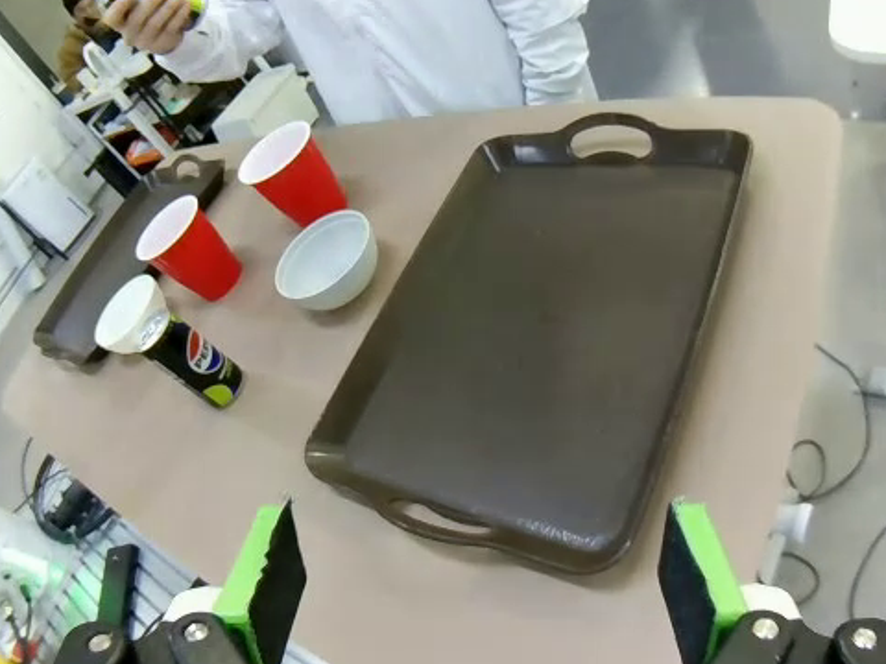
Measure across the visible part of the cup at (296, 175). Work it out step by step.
True size ≈ 8.0 cm
Opposite edges: (262, 194), (325, 160)
Size in the image = √((325 − 262)² + (194 − 160)²) = 72 px
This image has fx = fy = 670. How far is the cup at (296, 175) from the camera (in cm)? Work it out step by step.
Depth = focal length × true size ÷ size in the image = 670 × 8.0 ÷ 72 = 74.4 cm
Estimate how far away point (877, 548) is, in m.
1.026
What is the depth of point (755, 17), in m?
2.102
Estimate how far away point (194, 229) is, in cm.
71.1
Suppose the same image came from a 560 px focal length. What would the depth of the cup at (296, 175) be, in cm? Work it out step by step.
Depth = focal length × true size ÷ size in the image = 560 × 8.0 ÷ 72 = 62.2 cm
